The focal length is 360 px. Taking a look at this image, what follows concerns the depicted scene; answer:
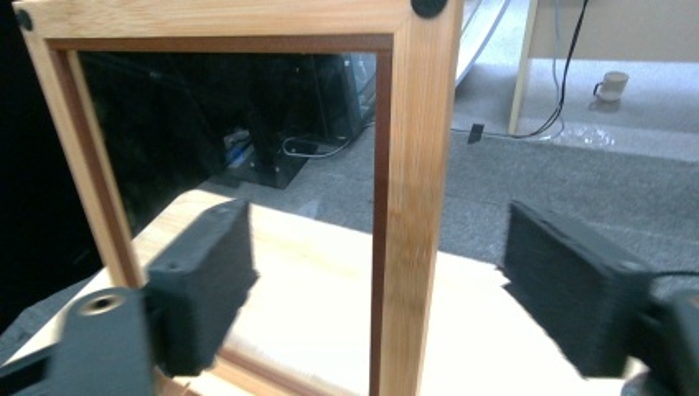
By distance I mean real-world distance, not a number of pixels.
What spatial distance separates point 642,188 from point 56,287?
181.8cm

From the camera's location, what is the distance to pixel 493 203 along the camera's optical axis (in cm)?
125.9

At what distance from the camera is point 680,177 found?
120.5cm

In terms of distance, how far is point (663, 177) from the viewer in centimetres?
121.7

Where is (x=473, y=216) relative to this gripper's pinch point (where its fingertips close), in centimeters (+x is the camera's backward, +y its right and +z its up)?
(-111.7, 42.0, -6.0)

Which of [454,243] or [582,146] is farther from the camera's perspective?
[582,146]

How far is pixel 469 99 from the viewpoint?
5.803 feet

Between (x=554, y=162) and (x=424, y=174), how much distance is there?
4.848 feet

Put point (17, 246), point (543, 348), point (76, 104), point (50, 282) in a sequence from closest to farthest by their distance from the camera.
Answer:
point (76, 104) < point (543, 348) < point (17, 246) < point (50, 282)

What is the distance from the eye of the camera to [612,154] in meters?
1.334

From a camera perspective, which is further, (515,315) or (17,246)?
(17,246)

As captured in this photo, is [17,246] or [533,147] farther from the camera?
[533,147]

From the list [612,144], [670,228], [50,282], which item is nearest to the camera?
[50,282]

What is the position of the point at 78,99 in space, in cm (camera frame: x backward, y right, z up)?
(-19.9, -15.2, 5.5)

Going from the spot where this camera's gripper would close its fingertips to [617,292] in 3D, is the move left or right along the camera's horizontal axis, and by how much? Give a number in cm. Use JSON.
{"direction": "right", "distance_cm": 3.9}

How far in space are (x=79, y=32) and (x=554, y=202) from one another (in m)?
1.344

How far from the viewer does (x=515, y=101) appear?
146.6cm

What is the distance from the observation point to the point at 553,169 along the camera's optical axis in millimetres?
1331

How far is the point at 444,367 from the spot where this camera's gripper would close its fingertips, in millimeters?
231

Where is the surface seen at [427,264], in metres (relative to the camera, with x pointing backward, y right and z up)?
(-0.130, 0.029, -0.024)

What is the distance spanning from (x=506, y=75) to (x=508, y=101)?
262mm

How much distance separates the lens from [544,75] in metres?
1.623

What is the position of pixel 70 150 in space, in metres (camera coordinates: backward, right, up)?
(-0.213, -0.167, 0.028)

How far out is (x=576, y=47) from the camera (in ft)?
3.912

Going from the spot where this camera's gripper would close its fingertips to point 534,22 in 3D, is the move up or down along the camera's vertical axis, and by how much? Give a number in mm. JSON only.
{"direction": "up", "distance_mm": 603}

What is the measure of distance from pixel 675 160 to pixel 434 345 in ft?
4.809

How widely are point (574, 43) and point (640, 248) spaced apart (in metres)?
0.683
